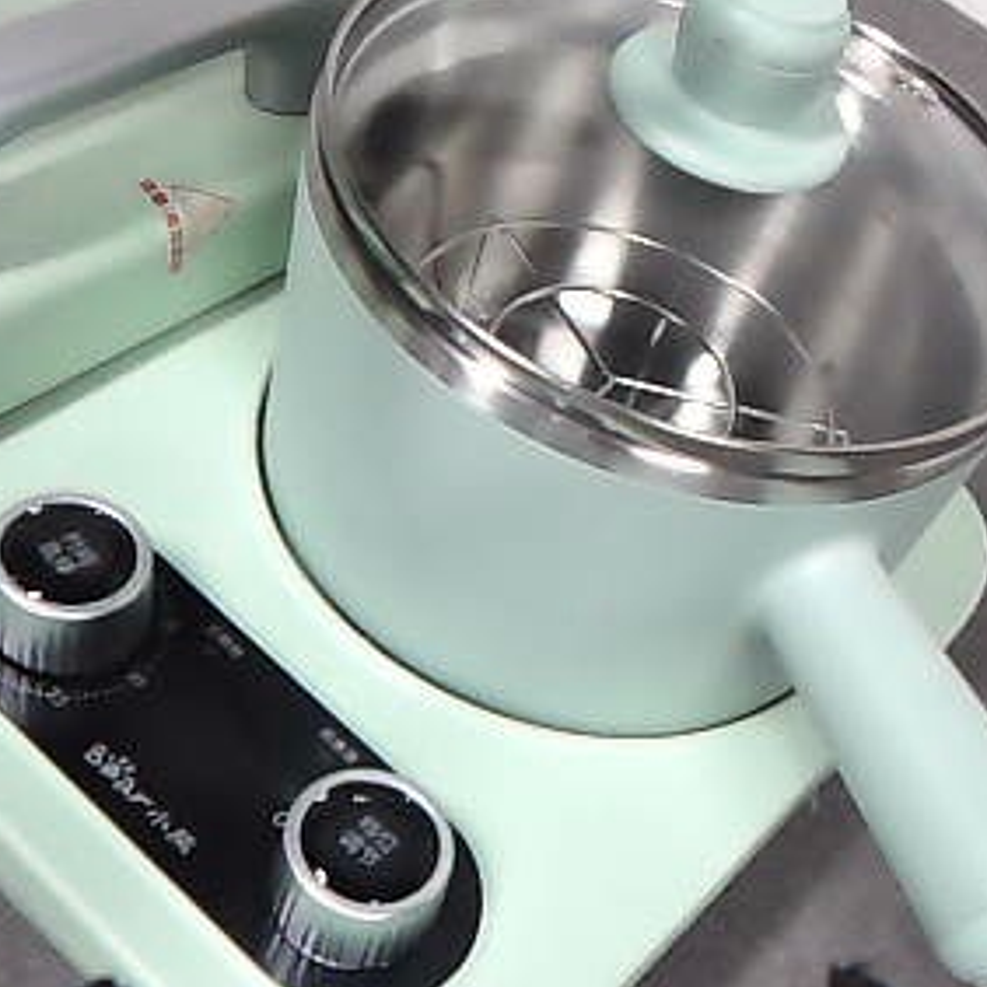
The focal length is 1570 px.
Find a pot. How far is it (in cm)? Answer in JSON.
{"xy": [677, 288], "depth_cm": 37.7}
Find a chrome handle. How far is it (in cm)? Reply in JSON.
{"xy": [22, 75], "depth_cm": 31.9}
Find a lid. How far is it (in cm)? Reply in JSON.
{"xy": [530, 162], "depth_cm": 36.3}
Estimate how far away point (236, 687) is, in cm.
33.0
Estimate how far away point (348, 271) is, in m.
0.296
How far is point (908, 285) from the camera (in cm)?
35.1
